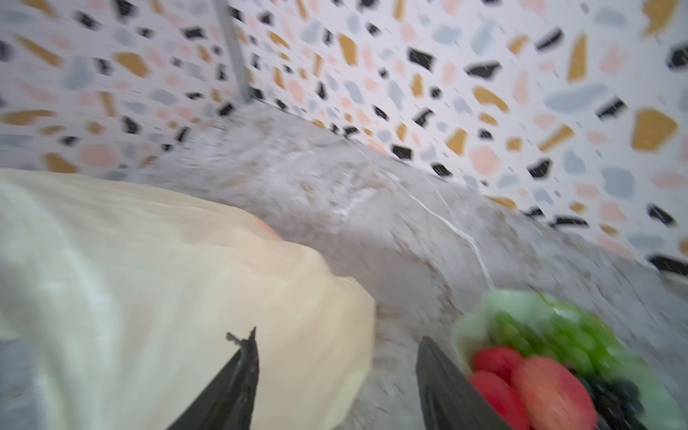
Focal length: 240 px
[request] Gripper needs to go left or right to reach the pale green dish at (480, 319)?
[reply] right
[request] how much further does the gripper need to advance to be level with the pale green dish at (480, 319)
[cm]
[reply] 15.8cm
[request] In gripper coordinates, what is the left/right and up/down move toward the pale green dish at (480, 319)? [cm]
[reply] 17.9cm right; 16.2cm down
